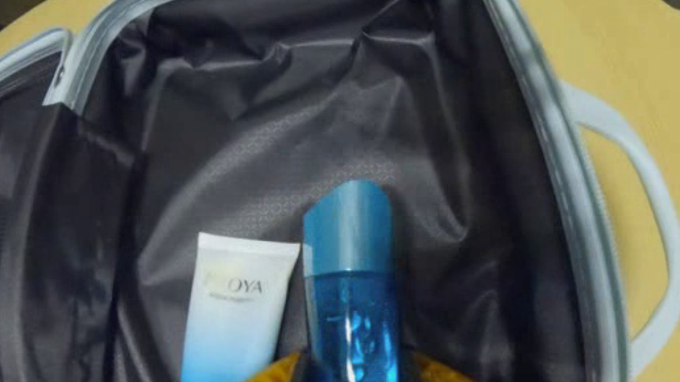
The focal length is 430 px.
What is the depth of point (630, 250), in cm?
21.8
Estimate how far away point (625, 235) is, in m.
0.22
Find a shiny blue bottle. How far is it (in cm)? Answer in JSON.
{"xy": [338, 345], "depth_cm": 13.0}
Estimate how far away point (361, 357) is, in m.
0.13
